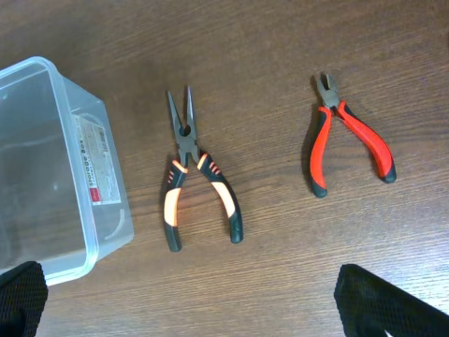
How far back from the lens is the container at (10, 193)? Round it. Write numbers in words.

Thirty-seven centimetres.

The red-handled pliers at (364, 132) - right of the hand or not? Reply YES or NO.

YES.

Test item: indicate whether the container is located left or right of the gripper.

Left.

